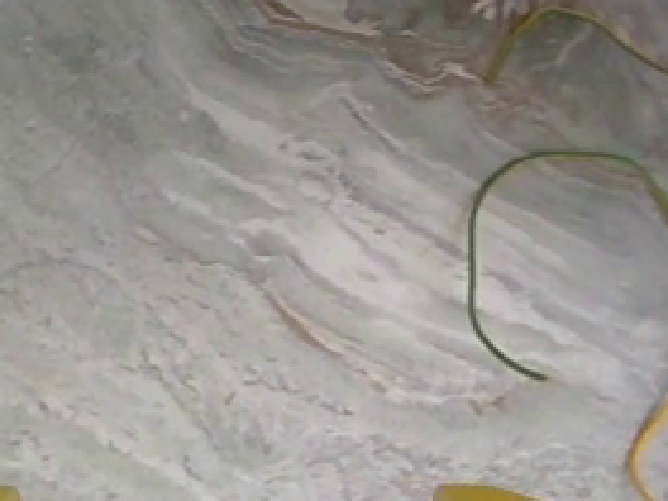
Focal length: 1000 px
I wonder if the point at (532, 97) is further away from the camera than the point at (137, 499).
Yes.
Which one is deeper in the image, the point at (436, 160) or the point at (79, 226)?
The point at (436, 160) sits farther back.
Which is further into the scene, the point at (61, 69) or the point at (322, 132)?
Looks like the point at (322, 132).
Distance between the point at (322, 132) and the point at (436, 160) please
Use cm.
I get 3.5 cm.
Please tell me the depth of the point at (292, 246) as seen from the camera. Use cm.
About 24.7 cm from the camera.
